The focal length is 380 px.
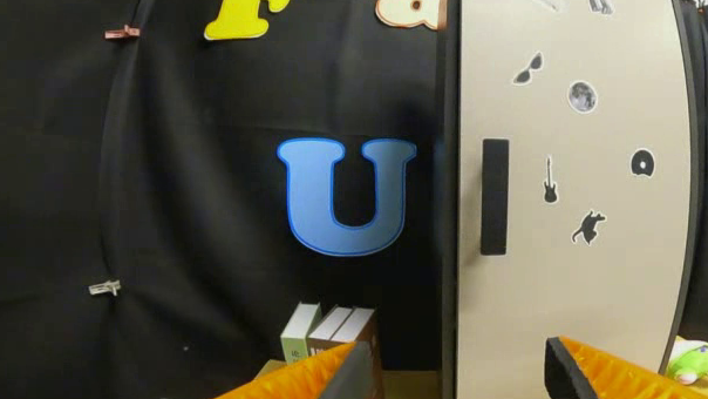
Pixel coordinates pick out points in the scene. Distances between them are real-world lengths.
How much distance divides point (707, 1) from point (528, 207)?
4.853ft

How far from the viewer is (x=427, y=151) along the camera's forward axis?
90.7 centimetres

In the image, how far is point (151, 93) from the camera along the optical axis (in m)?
0.82

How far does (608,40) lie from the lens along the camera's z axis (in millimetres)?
385

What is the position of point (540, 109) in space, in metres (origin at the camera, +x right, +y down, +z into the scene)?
(0.230, -0.127, 0.412)

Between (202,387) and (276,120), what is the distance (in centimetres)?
84.7

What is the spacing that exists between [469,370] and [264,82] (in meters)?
0.83

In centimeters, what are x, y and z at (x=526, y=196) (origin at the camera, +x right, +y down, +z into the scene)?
(20.9, -0.2, 42.1)

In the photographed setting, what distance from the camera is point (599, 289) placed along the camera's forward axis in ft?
1.37

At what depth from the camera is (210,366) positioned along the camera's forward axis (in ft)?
2.91

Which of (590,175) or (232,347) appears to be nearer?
(590,175)

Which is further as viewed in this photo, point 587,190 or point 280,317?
point 280,317

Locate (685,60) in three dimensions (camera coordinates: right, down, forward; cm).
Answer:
(47.5, -23.2, 35.3)

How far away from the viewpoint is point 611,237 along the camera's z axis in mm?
410

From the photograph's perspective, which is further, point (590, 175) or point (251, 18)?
point (251, 18)

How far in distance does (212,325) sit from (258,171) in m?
0.47

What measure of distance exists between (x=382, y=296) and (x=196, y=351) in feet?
1.79

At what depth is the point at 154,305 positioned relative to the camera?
2.752 feet

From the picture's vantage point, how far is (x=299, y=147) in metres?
0.91

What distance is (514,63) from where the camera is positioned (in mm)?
410

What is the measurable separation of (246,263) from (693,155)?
37.52 inches
